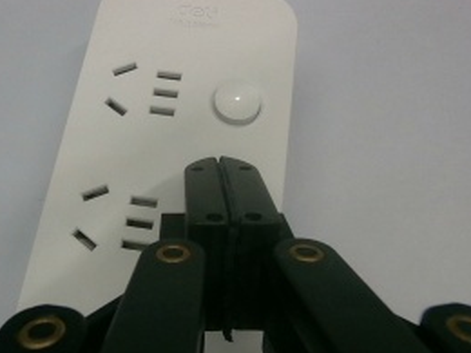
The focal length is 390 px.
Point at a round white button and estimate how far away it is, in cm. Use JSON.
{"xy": [236, 95], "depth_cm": 12.6}
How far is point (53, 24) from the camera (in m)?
0.175
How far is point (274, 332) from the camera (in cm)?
7.9
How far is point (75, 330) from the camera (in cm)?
6.2
